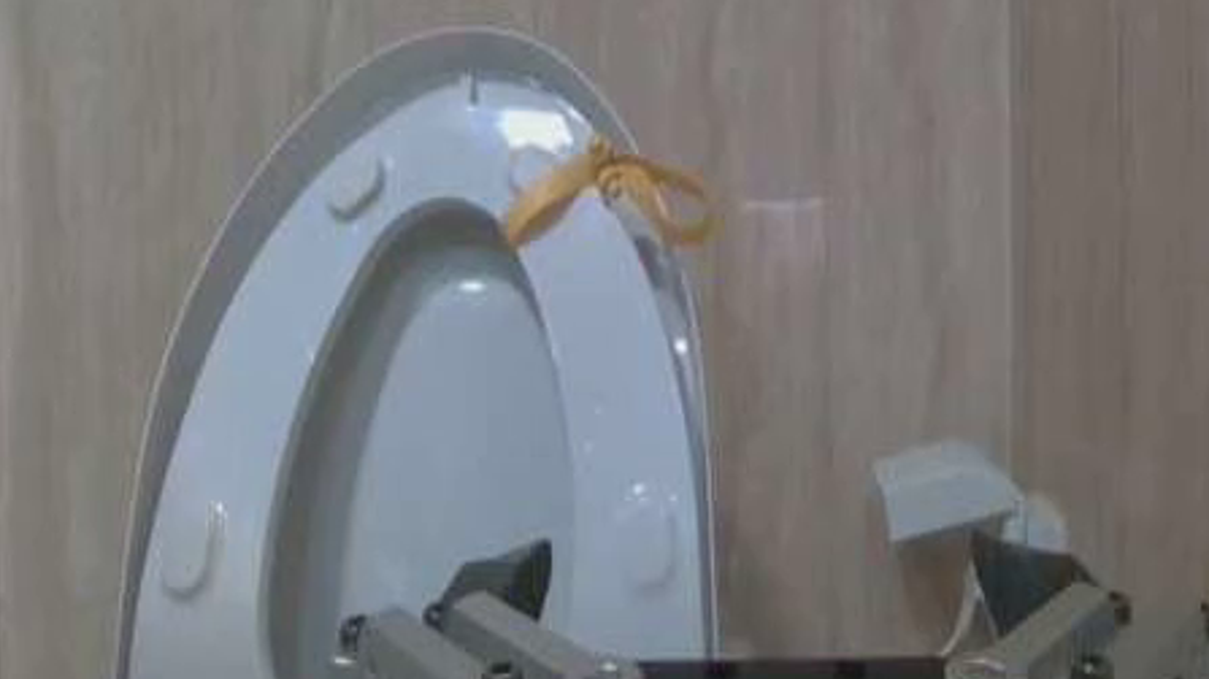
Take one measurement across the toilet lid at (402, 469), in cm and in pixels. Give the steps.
Real span ≈ 38.7 cm
Endpoints: (139, 469), (704, 469)
Apparent span = 704 - 139 = 565 px
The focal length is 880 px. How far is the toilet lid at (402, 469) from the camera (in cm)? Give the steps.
Distance = focal length · real span / apparent span = 880 · 38.7 / 565 = 60.3 cm
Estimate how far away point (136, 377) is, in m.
0.899
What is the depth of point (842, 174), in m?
0.910
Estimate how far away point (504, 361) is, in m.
0.645
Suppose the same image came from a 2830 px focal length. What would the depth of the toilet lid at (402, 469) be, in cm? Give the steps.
Distance = focal length · real span / apparent span = 2830 · 38.7 / 565 = 193.8 cm
